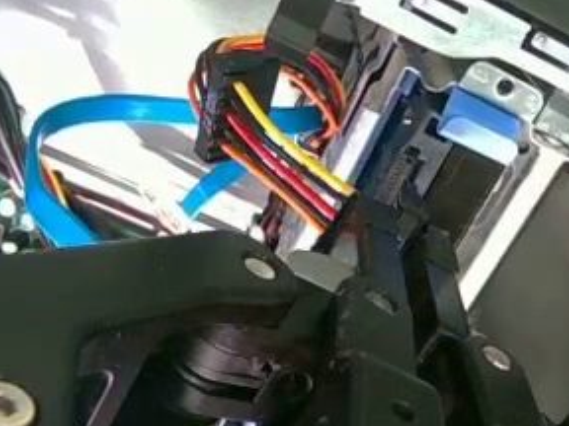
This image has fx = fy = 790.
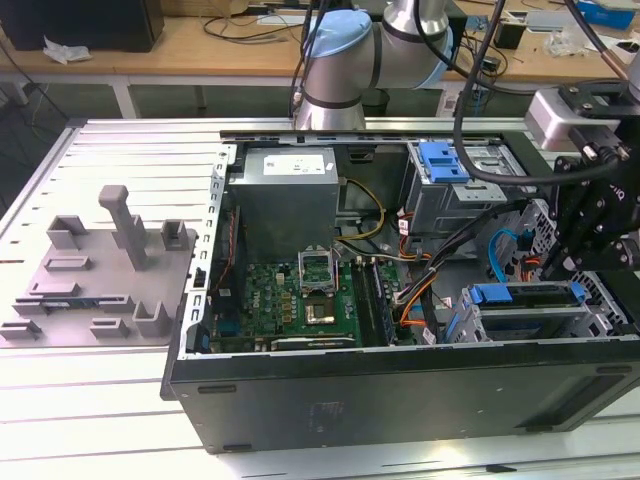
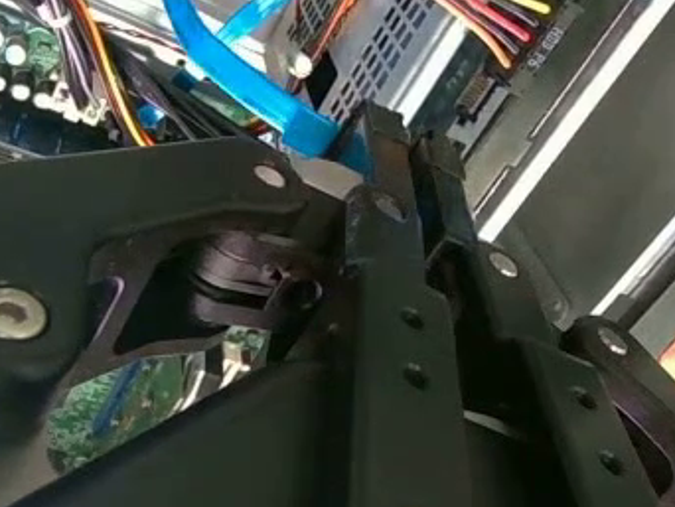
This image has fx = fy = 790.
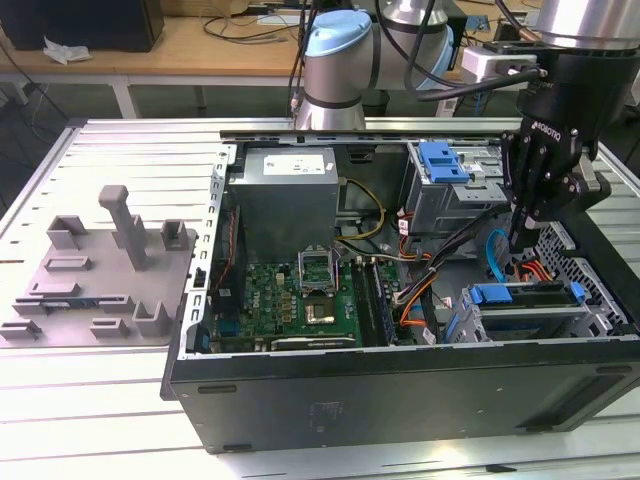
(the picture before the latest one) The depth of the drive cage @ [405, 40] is 21.2 cm.
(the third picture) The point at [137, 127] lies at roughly 28.0 cm from the camera.
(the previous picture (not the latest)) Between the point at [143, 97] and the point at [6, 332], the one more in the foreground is the point at [6, 332].
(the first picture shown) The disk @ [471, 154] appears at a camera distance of 17.2 cm.
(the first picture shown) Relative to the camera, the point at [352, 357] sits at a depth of 10.0 cm.
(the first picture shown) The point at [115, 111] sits 20.4 cm from the camera.
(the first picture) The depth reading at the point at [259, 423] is 11.8 cm.
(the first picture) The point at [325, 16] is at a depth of 14.8 cm.
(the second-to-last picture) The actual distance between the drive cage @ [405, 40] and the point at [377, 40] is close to 1.8 cm.
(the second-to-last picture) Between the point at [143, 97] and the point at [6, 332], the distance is 21.3 cm.
